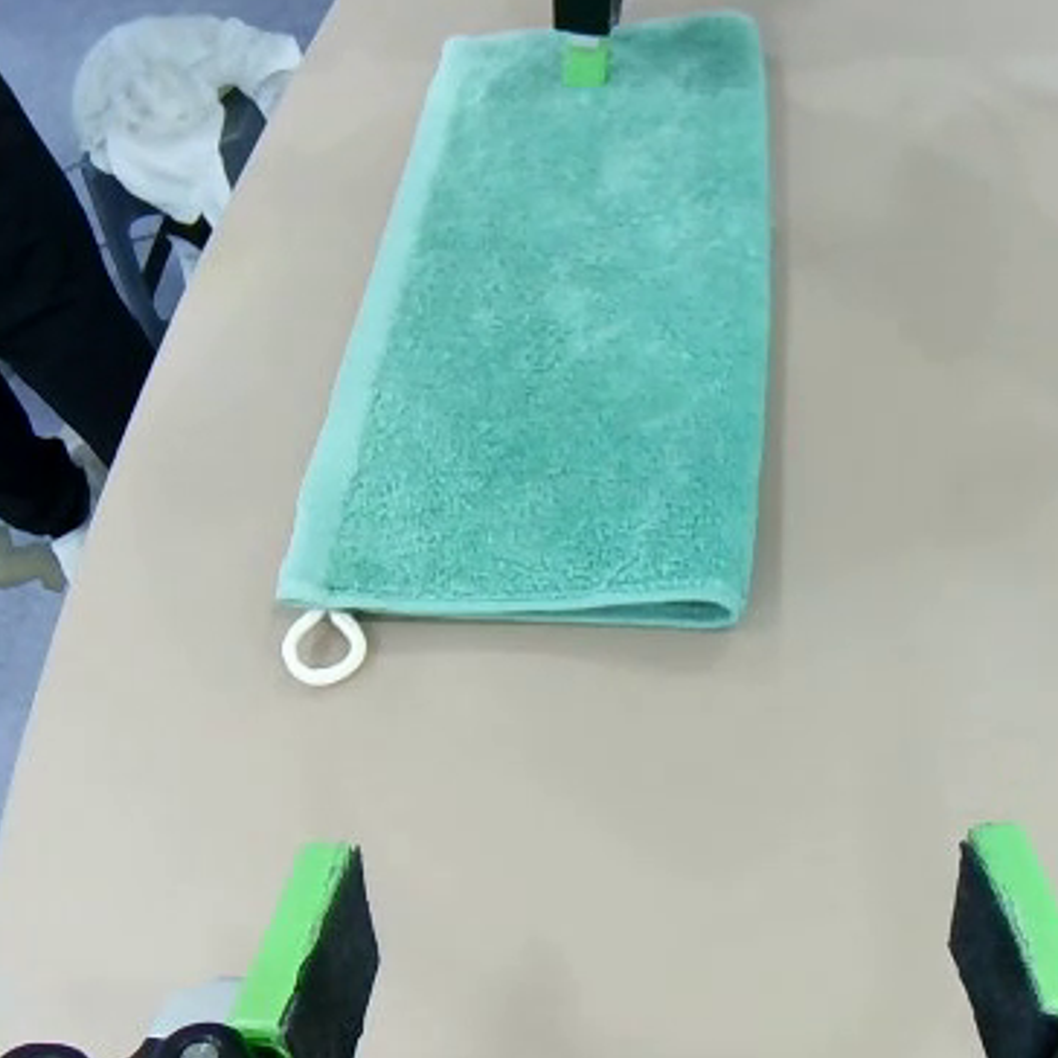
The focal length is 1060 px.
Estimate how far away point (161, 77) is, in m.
1.188
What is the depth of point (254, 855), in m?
0.335
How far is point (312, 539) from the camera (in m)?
0.389
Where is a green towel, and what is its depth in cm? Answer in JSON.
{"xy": [539, 449], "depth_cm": 40.3}
